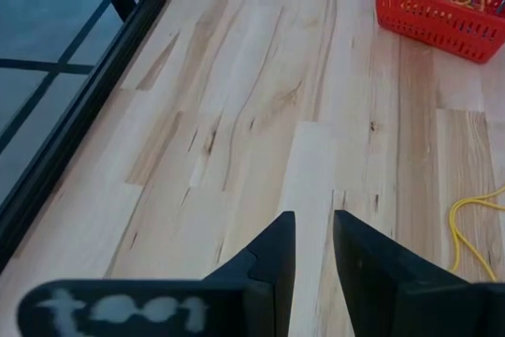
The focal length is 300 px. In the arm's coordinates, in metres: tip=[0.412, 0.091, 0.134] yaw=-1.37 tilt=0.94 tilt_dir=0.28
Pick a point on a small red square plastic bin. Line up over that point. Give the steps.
Small red square plastic bin: pixel (468, 31)
Where the gripper would land: (324, 299)
Offset right in the image ≈ 0.154 m
Offset up in the image ≈ 0.227 m
Image right, in the arm's axes = (cos(yaw), sin(yaw)) = (cos(-1.37), sin(-1.37)) = (0.199, -0.980)
Image up, in the arm's axes = (-sin(yaw), cos(yaw)) = (0.980, 0.199)
Move = offset right × image right + offset up × image up = 0.154 × (0.199, -0.980) + 0.227 × (0.980, 0.199) = (0.253, -0.106) m
Goal = tip + move = (0.412, 0.091) + (0.253, -0.106) = (0.665, -0.015) m
Distance to move = √(0.253² + (-0.106)²) = 0.274 m
Lined up before the move (within 0.02 m)? 0.274 ≥ 0.02, so no
